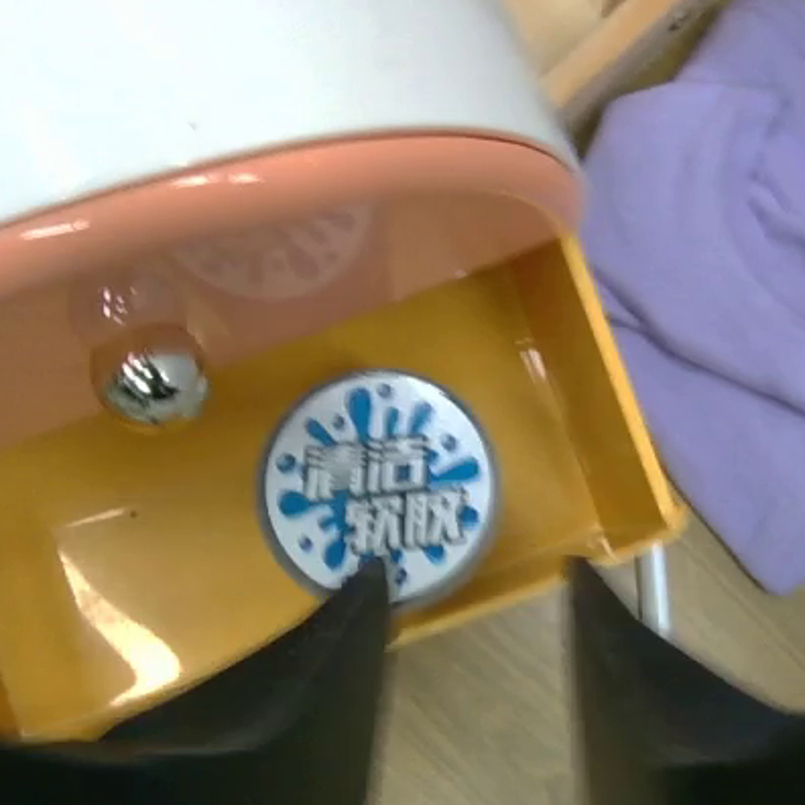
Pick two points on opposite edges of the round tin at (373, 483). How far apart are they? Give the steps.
Physical size ≈ 6.1 cm
Edges: (263, 462), (494, 506)
Apparent size = sqrt((494 - 263)^2 + (506 - 462)^2) = 235 px
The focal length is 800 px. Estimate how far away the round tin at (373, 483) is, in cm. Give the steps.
Distance = focal length * physical size / apparent size = 800 * 6.1 / 235 = 20.8 cm
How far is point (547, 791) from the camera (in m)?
0.376
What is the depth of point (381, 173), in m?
0.146
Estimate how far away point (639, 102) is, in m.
0.362
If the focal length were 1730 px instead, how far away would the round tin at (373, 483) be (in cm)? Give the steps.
Distance = focal length * physical size / apparent size = 1730 * 6.1 / 235 = 44.9 cm
